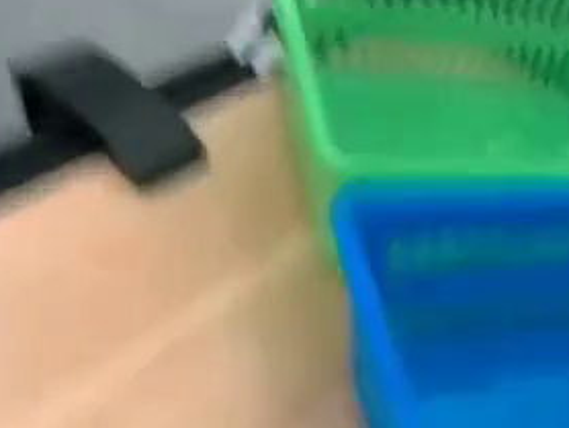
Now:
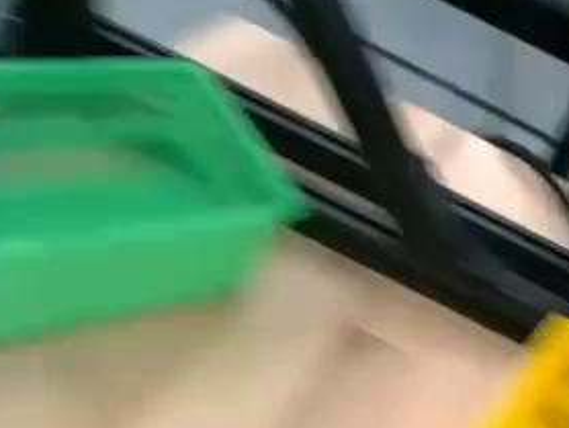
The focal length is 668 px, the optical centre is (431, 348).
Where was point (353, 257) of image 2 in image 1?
out of view
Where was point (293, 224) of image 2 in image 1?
out of view
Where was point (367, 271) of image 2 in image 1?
out of view
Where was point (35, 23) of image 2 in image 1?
out of view
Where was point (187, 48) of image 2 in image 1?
out of view
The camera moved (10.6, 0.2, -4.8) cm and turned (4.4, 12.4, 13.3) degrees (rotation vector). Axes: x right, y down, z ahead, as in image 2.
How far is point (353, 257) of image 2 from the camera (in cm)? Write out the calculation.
Match in image 1: out of view, so can't triangulate
Depth ≈ 35.0 cm
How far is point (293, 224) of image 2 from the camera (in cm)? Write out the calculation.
Match in image 1: out of view, so can't triangulate
Depth ≈ 34.7 cm
